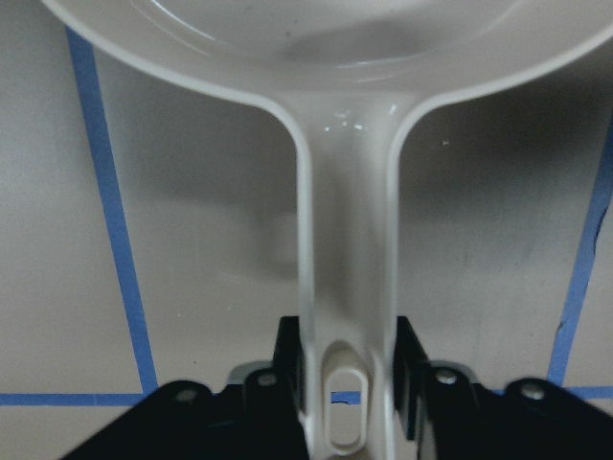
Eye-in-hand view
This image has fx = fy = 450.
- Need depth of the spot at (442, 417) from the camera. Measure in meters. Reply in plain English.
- Looking through the camera, the spot at (442, 417) is about 0.088 meters away.
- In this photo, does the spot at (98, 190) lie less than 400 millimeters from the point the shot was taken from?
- yes
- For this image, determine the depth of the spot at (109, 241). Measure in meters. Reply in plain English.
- In this image, the depth of the spot at (109, 241) is roughly 0.224 meters.
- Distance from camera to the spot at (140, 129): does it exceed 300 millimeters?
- no
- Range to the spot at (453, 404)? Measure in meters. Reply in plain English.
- In camera coordinates, the spot at (453, 404) has a depth of 0.095 meters.
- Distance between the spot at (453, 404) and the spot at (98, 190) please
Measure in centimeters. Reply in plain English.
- The direct distance between the spot at (453, 404) and the spot at (98, 190) works out to 18.6 centimeters.
